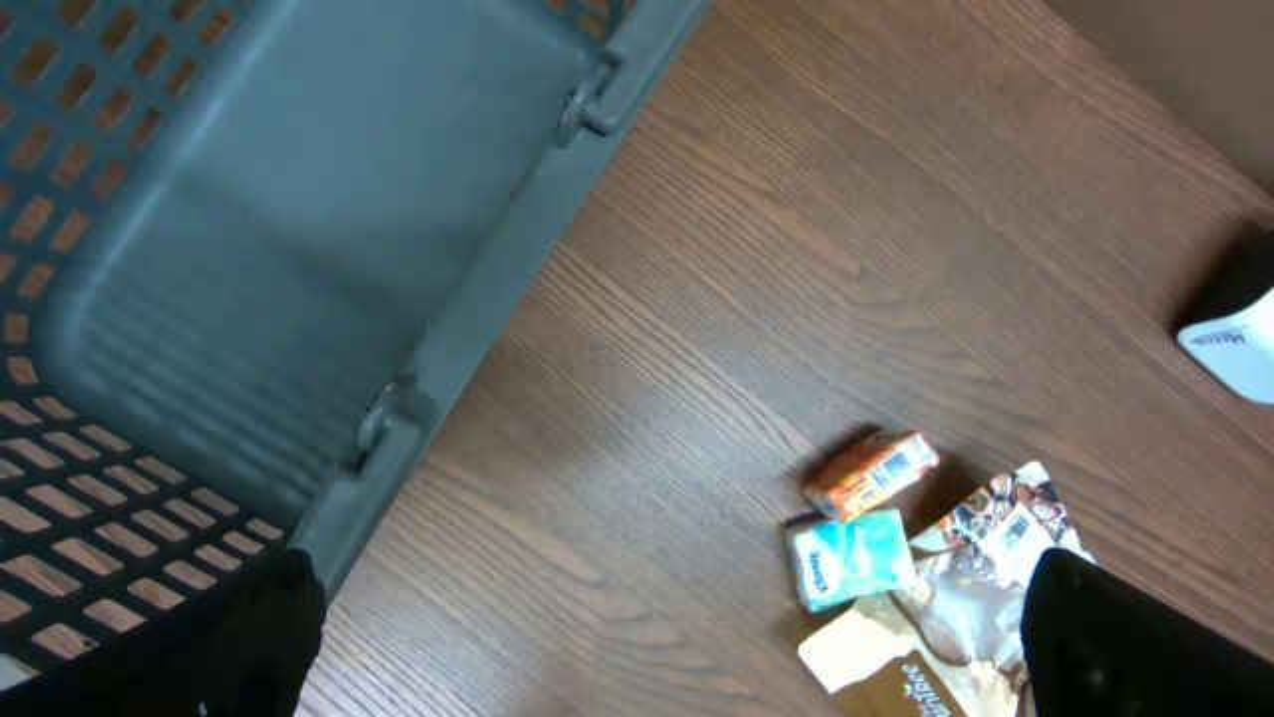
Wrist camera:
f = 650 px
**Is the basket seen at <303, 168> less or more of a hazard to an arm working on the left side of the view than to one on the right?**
More

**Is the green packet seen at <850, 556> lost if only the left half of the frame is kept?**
Yes

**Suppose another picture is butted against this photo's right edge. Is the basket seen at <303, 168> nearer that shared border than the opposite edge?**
No

